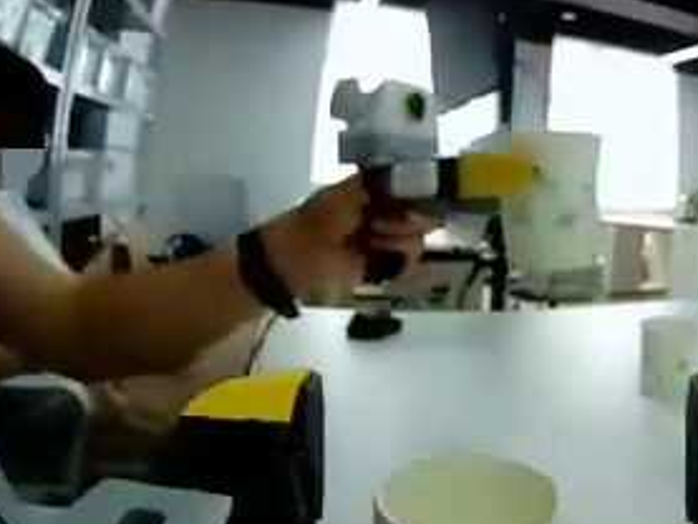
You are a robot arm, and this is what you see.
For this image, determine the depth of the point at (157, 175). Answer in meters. 5.013 meters
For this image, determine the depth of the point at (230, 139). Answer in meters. 5.061 meters
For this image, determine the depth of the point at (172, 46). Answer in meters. 4.904 meters
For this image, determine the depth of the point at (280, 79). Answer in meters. 5.044 meters
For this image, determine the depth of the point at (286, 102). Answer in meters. 5.071 meters
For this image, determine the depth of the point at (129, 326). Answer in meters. 0.447 meters
